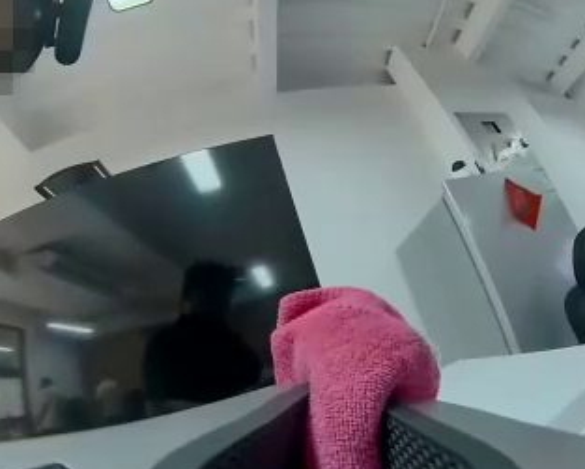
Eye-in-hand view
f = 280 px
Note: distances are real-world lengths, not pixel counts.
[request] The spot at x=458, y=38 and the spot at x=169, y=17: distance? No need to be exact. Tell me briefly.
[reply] Close to 200 cm.
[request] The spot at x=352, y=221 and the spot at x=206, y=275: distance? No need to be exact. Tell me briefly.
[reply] Close to 91 cm.
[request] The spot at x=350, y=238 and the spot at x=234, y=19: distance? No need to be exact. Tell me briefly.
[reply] Close to 145 cm.
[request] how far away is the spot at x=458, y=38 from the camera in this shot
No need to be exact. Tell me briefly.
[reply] About 168 cm from the camera.
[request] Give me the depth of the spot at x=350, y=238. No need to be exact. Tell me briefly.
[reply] That's 132 cm.
